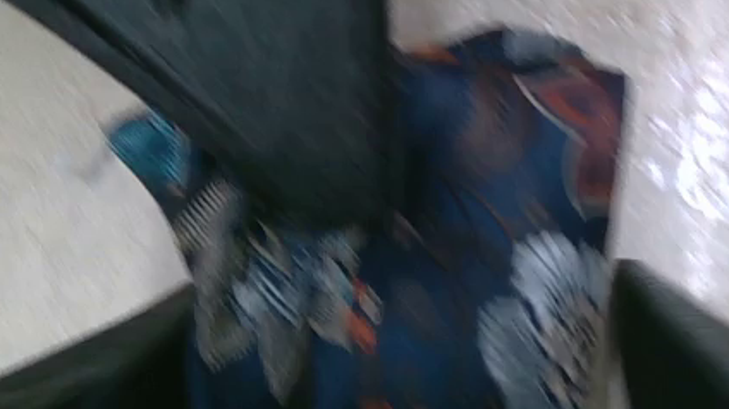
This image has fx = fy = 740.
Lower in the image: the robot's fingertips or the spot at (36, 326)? The spot at (36, 326).
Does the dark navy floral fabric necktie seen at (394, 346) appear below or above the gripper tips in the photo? Below.
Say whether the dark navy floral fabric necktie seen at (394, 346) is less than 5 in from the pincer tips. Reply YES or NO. YES.
